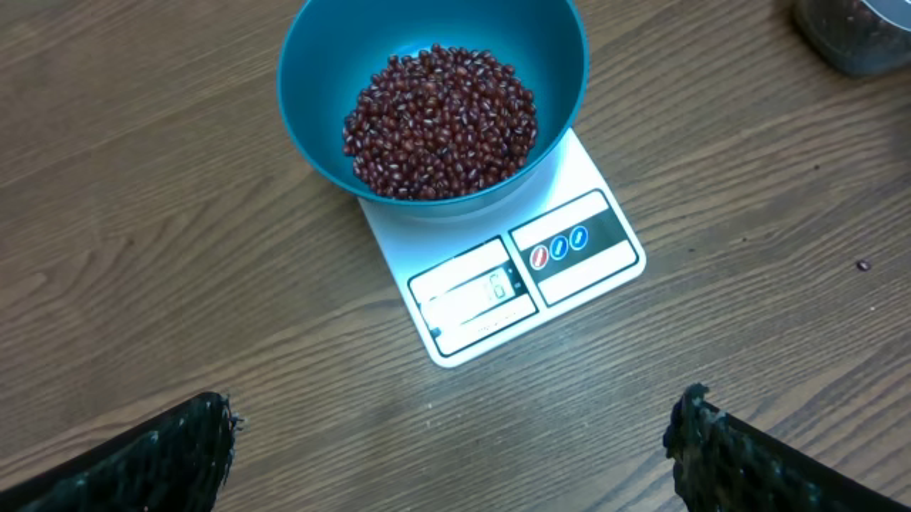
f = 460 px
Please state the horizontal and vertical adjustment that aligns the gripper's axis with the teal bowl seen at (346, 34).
left: 0.069 metres / up: 0.071 metres
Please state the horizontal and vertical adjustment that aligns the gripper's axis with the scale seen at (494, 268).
right: 0.025 metres / down: 0.064 metres
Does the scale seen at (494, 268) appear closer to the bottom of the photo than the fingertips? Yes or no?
no
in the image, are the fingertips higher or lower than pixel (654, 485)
higher
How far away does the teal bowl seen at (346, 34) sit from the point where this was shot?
roughly 0.288 metres
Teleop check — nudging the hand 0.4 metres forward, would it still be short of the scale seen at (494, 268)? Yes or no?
no
